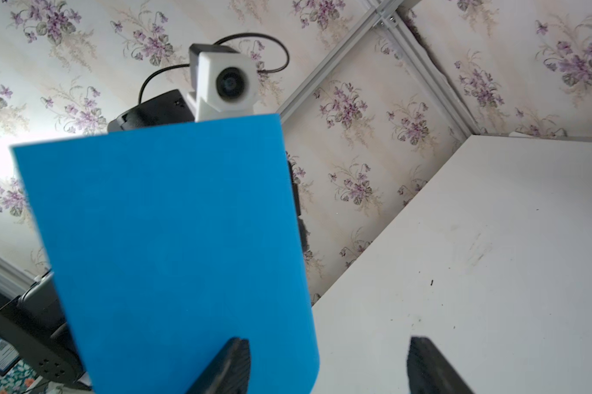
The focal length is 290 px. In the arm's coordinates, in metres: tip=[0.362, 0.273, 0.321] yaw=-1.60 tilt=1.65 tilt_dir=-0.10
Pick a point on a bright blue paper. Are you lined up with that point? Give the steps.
Bright blue paper: at (166, 218)
Spot straight below the gripper: (325, 352)
Error right in the image ≈ -0.004 m
Error up in the image ≈ 0.005 m
Image right, in the arm's axes = (cos(yaw), sin(yaw)) = (cos(-1.60), sin(-1.60)) = (-0.029, -1.000)
Image up, in the arm's axes = (-sin(yaw), cos(yaw)) = (1.000, -0.029)
Move = error right · image right + error up · image up = -0.004 · (-0.029, -1.000) + 0.005 · (1.000, -0.029) = (0.005, 0.004) m
Goal = tip + move = (0.362, 0.273) + (0.005, 0.004) = (0.367, 0.277) m
Length of the move = √(0.005² + 0.004²) = 0.006 m
Lined up (within 0.02 m)? 0.006 < 0.02, so yes
